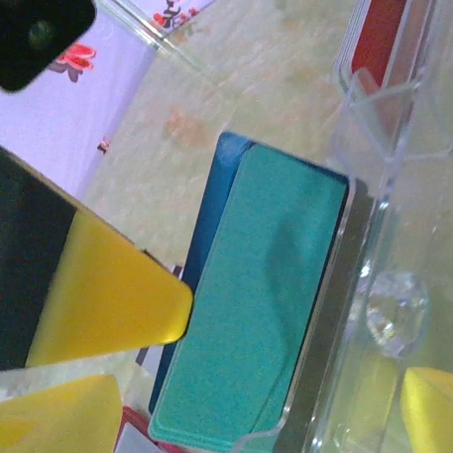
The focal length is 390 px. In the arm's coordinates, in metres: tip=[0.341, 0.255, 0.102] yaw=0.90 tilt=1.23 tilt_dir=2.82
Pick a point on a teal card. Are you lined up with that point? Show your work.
Teal card: pixel (261, 317)
Where the gripper would land, going straight down: (426, 438)
Gap right in the image ≈ -0.005 m
Gap up in the image ≈ 0.023 m
Image right, in the arm's axes = (cos(yaw), sin(yaw)) = (cos(0.90), sin(0.90)) = (0.622, 0.783)
Image up, in the arm's axes = (-sin(yaw), cos(yaw)) = (-0.783, 0.622)
Move = gap right * image right + gap up * image up = -0.005 * (0.622, 0.783) + 0.023 * (-0.783, 0.622) = (-0.021, 0.010) m
Target = tip + move = (0.341, 0.255) + (-0.021, 0.010) = (0.320, 0.265) m
Length of the move = sqrt((-0.021)^2 + 0.010^2) = 0.023 m
Lined up (within 0.02 m)? 0.023 >= 0.02, so no
